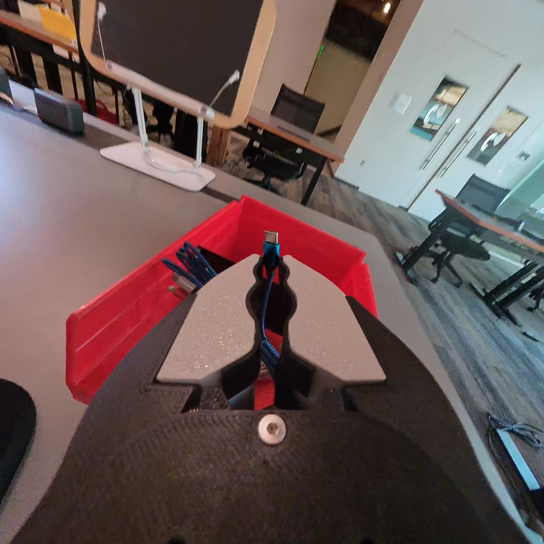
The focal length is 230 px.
Q: I'm trying to tell which is farther from the camera, the spot at pixel (x=153, y=126) or the spot at pixel (x=501, y=407).
A: The spot at pixel (x=153, y=126)
Q: What's the distance to the spot at pixel (x=542, y=160) from the camera position?
A: 3.89 meters
Q: How far would I have to move to get from the spot at pixel (x=540, y=203) to the spot at pixel (x=153, y=126) in a straight line?
A: 5.84 meters
Q: How far does the camera sit from the spot at pixel (x=346, y=214)?
A: 3.17 meters
Q: Can you tell how far the spot at pixel (x=540, y=203) is from the camera?
A: 3.77 meters
